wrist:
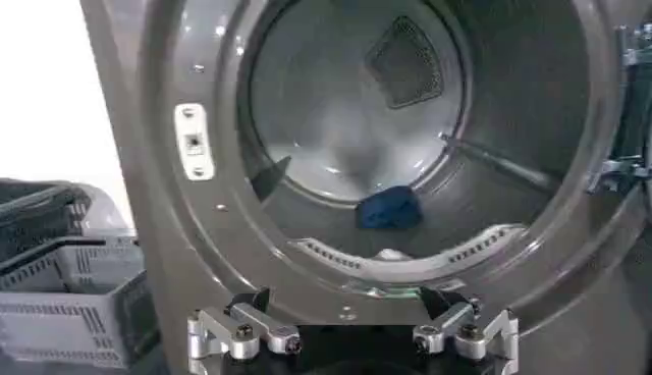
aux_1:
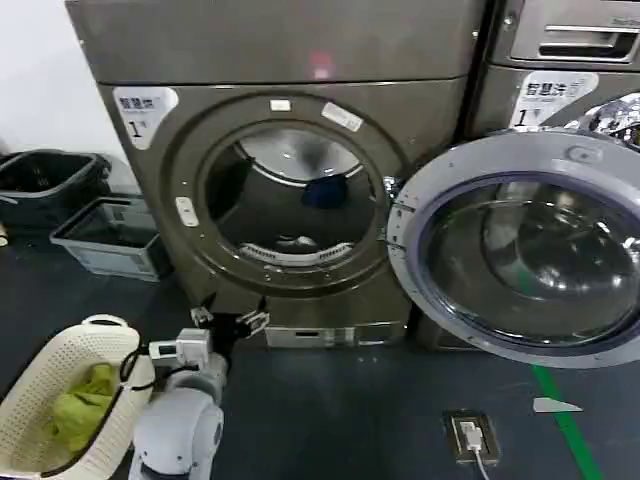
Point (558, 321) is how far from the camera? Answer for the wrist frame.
Close to 22.1 centimeters.

